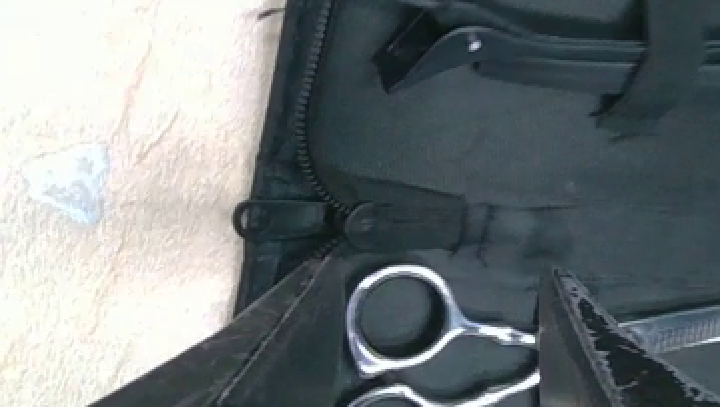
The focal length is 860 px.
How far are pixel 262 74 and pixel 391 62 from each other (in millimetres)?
32

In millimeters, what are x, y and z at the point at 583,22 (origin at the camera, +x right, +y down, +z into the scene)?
(50, -41, 186)

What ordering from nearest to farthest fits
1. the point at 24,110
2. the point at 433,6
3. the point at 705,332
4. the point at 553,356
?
the point at 553,356
the point at 433,6
the point at 24,110
the point at 705,332

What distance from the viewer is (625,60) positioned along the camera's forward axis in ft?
0.615

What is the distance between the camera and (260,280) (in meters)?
0.202

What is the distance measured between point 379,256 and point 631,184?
0.224ft

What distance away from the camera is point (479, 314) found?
0.217 meters

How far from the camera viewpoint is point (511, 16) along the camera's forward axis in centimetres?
18.1

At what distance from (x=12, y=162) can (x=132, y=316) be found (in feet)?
0.138

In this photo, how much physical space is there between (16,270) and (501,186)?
109 millimetres

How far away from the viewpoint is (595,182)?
8.37 inches

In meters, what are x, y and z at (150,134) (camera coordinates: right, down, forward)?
(-0.045, -0.015, 0.195)

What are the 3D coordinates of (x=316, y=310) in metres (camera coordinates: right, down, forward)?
(-0.006, 0.015, 0.125)

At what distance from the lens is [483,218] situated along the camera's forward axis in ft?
0.687

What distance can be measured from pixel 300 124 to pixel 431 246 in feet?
0.160

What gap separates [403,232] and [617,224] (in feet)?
0.197

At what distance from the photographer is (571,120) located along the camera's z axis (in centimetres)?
20.2

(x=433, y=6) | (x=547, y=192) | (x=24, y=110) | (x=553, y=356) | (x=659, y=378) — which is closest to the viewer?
(x=659, y=378)

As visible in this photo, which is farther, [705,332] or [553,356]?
[705,332]

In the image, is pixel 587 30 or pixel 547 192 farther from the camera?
pixel 547 192

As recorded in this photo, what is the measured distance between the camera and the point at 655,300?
23.1 centimetres

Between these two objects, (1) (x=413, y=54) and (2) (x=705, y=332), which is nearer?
(1) (x=413, y=54)

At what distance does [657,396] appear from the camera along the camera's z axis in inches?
3.42
